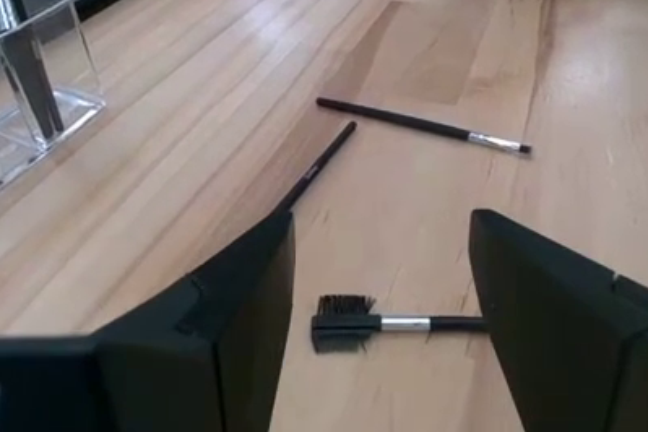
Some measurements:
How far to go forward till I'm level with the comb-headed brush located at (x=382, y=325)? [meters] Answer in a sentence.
The remaining forward travel before the fingers are even with the comb-headed brush located at (x=382, y=325) is 0.089 m.
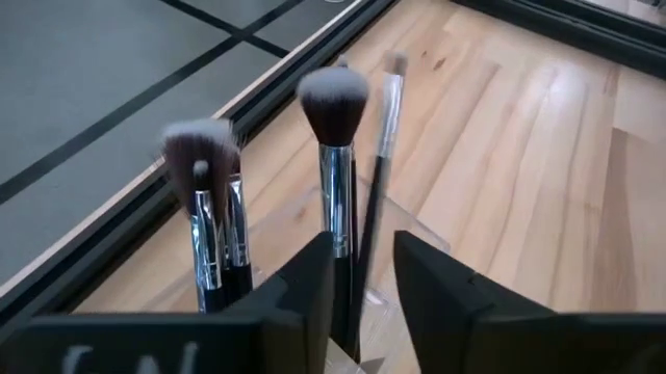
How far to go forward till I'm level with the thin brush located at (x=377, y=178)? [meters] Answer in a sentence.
The remaining forward travel before the fingers are even with the thin brush located at (x=377, y=178) is 0.031 m.
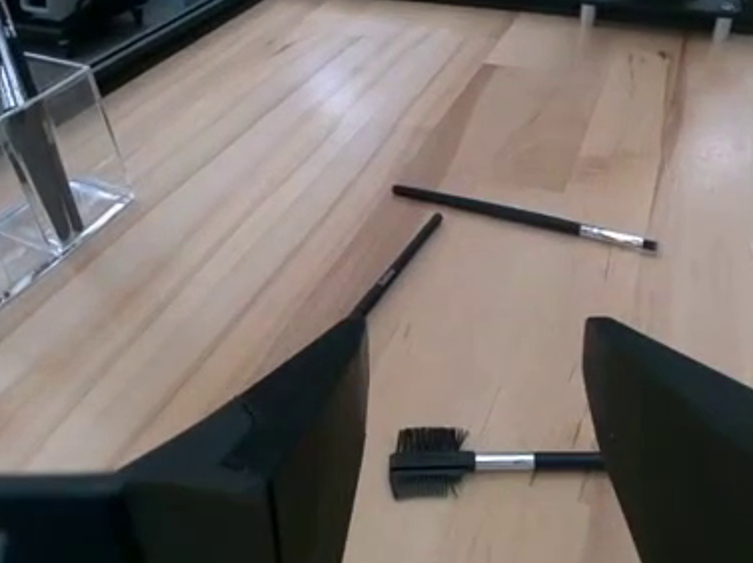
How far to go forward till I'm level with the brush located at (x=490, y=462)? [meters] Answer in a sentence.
The remaining forward travel before the fingers are even with the brush located at (x=490, y=462) is 0.089 m.
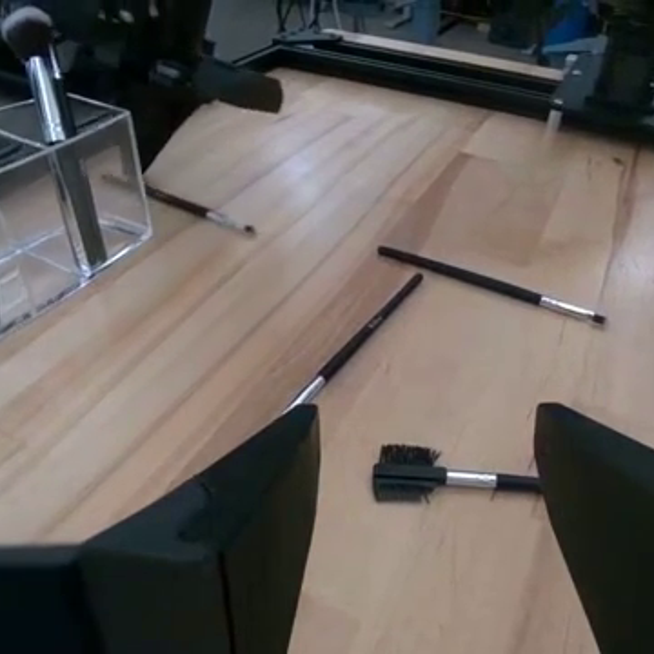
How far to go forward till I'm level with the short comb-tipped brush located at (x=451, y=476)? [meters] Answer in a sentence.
The remaining forward travel before the fingers are even with the short comb-tipped brush located at (x=451, y=476) is 0.111 m.
